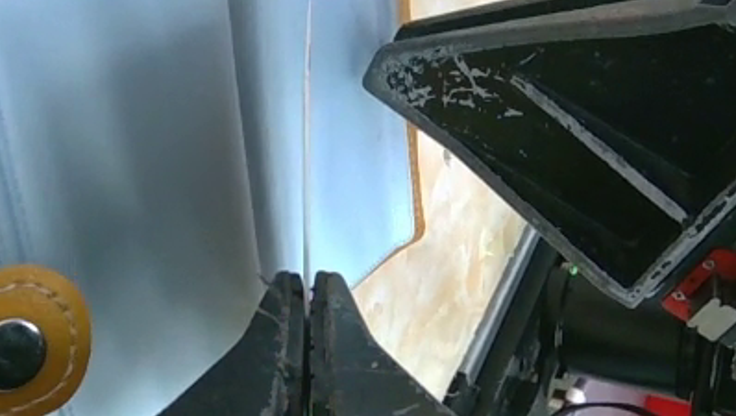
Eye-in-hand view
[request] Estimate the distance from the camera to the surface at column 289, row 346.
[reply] 107 mm.
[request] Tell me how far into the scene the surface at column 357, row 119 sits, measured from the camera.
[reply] 199 mm.
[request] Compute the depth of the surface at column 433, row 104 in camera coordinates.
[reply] 189 mm.
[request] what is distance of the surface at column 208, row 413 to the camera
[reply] 84 mm.
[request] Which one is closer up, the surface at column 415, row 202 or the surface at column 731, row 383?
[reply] The surface at column 415, row 202.
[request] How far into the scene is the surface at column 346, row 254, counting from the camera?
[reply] 206 mm.
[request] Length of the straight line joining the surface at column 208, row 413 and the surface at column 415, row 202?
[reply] 161 mm.
